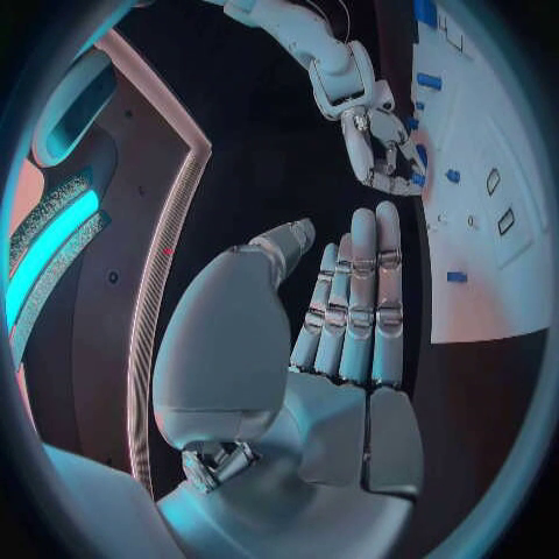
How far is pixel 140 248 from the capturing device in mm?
992

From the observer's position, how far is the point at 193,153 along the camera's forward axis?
153.6 cm
